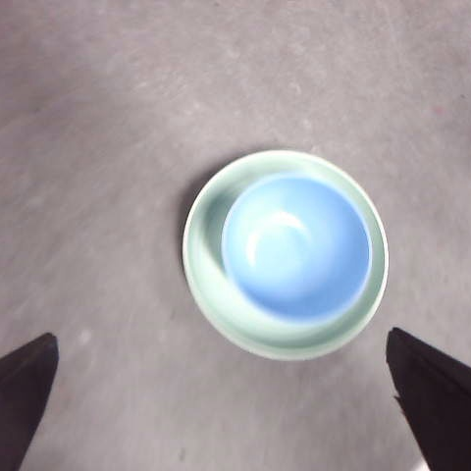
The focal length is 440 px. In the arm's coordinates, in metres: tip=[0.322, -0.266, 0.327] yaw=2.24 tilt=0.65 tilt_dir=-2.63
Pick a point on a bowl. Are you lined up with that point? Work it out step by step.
Bowl: pixel (270, 334)
Where the gripper would land if it went straight down: (188, 359)
Gap right in the picture ≈ 0.074 m
Gap up in the picture ≈ 0.021 m
Picture right, in the arm's axes = (cos(yaw), sin(yaw)) = (cos(2.24), sin(2.24)) = (-0.620, 0.784)
Picture up, in the arm's axes = (-sin(yaw), cos(yaw)) = (-0.784, -0.620)
Move = gap right · picture right + gap up · picture up = 0.074 · (-0.620, 0.784) + 0.021 · (-0.784, -0.620) = (-0.062, 0.045) m
Goal = tip + move = (0.322, -0.266) + (-0.062, 0.045) = (0.260, -0.221) m
Distance to move = √((-0.062)² + 0.045²) = 0.077 m
Lined up (within 0.02 m)? 0.077 ≥ 0.02, so no
